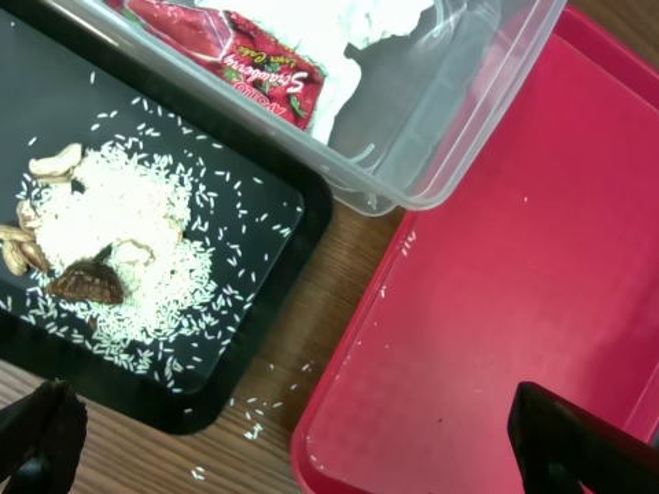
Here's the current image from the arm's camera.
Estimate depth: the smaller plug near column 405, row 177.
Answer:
Not visible
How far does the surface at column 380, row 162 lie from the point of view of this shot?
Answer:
0.321 meters
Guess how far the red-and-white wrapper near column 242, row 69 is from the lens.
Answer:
0.272 meters
